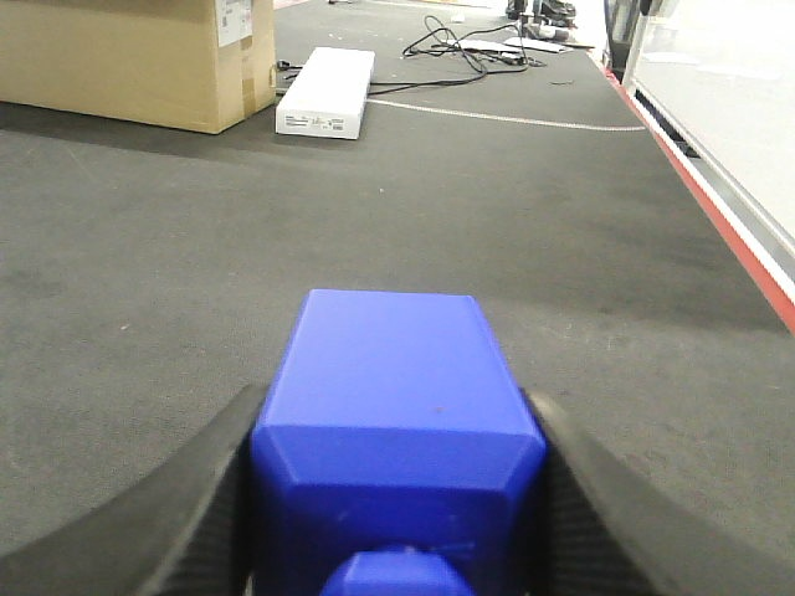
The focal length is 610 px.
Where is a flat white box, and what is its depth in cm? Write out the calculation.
Pixel: (326, 91)
Endpoints: (288, 89), (367, 96)
Span in the image = sqrt((367 - 288)^2 + (96 - 89)^2) = 79 px
Real span: about 14.2 cm
Depth = focal length * real span / span in the image = 610 * 14.2 / 79 = 109.6 cm
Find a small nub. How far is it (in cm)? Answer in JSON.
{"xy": [391, 575], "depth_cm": 8.3}
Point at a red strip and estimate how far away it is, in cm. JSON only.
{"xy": [745, 248], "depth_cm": 76.9}
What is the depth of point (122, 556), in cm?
6.7
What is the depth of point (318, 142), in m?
1.008
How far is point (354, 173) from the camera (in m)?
0.899
